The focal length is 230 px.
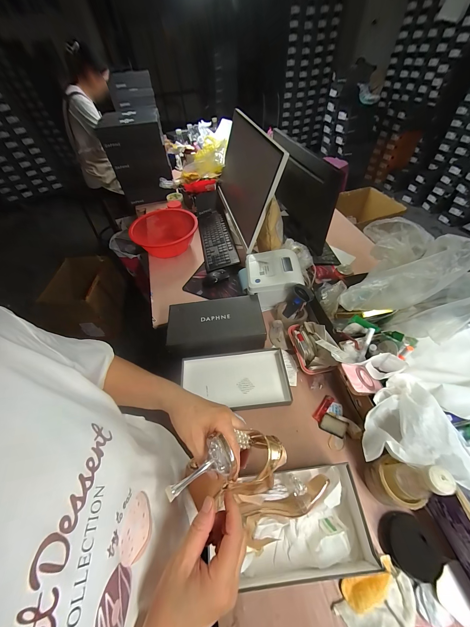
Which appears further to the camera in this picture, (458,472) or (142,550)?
(458,472)

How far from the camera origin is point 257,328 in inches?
26.23

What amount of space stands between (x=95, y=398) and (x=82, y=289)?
1.413m

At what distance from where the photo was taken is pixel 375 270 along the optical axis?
0.723m

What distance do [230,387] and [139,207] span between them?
3.760 ft

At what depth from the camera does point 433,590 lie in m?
0.389

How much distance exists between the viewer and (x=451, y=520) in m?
0.413

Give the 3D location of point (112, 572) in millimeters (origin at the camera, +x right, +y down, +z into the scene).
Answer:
(-109, 230, 201)

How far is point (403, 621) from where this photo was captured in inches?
14.71

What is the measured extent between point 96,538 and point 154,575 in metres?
0.112

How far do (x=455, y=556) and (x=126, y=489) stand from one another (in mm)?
626

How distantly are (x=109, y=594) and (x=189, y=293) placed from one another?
0.779 meters

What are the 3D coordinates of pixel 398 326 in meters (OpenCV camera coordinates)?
(0.426, 0.034, 0.590)

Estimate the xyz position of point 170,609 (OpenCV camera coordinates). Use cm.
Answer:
(-5.8, 26.8, 20.4)

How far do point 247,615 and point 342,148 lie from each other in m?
3.041

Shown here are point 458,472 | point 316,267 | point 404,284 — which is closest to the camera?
point 458,472

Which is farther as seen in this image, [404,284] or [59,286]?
[59,286]

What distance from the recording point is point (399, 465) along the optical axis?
0.453 m

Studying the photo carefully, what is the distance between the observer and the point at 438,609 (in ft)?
1.245

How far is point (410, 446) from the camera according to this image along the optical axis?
0.423 m

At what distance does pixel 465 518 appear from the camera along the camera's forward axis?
0.387m

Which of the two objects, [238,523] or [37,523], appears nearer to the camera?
[37,523]

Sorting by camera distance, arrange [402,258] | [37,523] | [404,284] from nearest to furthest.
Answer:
[37,523], [404,284], [402,258]
